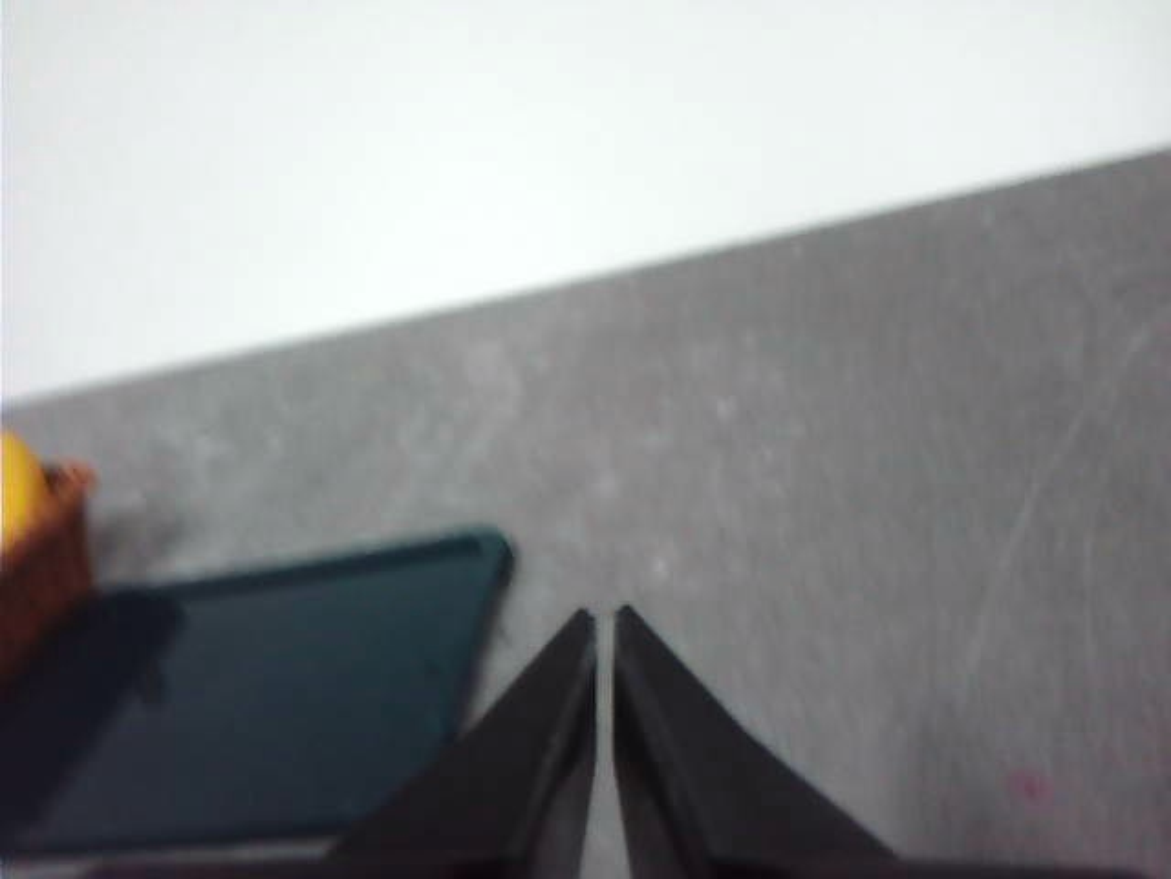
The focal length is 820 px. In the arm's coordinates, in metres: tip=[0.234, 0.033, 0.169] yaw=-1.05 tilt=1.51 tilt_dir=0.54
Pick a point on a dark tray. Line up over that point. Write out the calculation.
Dark tray: pixel (255, 689)
Spot straight below the gripper: below the image
Error right in the image ≈ -0.202 m
Error up in the image ≈ 0.188 m
Image right, in the arm's axes = (cos(yaw), sin(yaw)) = (cos(-1.05), sin(-1.05)) = (0.498, -0.867)
Image up, in the arm's axes = (-sin(yaw), cos(yaw)) = (0.867, 0.498)
Move = error right * image right + error up * image up = -0.202 * (0.498, -0.867) + 0.188 * (0.867, 0.498) = (0.062, 0.269) m
Target = tip + move = (0.234, 0.033) + (0.062, 0.269) = (0.296, 0.302) m
Distance to move = sqrt(0.062^2 + 0.269^2) = 0.276 m
Lined up to begin with (within 0.02 m)? 0.276 >= 0.02, so no
